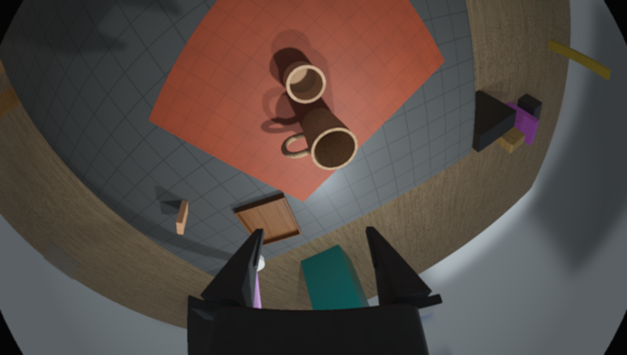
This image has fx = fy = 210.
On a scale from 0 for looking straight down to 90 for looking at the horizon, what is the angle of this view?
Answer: approximately 41°
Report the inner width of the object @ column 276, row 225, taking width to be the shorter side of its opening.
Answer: approximately 11cm
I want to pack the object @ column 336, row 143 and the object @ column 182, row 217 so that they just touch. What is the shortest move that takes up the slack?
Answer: approximately 25cm
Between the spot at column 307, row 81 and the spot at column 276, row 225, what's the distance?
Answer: approximately 35cm
